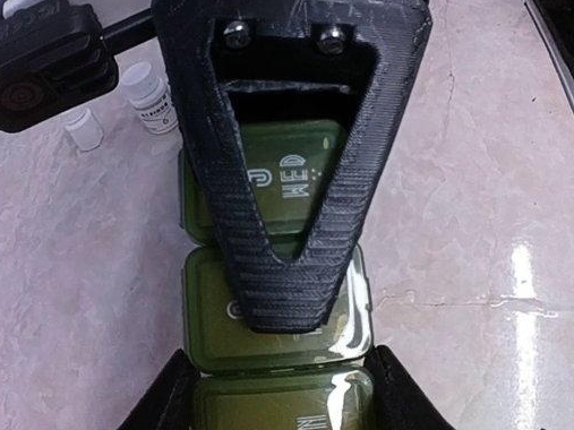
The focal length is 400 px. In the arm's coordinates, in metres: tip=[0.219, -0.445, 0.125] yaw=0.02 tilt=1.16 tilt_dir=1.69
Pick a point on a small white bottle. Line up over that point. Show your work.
Small white bottle: pixel (145, 87)
Spot straight below the gripper: (281, 365)
Offset right in the image ≈ -0.119 m
Offset up in the image ≈ 0.221 m
Image right, in the arm's axes = (cos(yaw), sin(yaw)) = (cos(0.02), sin(0.02)) = (1.000, 0.020)
Image up, in the arm's axes = (-sin(yaw), cos(yaw)) = (-0.020, 1.000)
Move = offset right · image right + offset up · image up = -0.119 · (1.000, 0.020) + 0.221 · (-0.020, 1.000) = (-0.123, 0.219) m
New position = tip + move = (0.219, -0.445) + (-0.123, 0.219) = (0.096, -0.226) m
Distance to move = √((-0.123)² + 0.219²) = 0.251 m
Lined up before moving (within 0.02 m)? 0.251 ≥ 0.02, so no
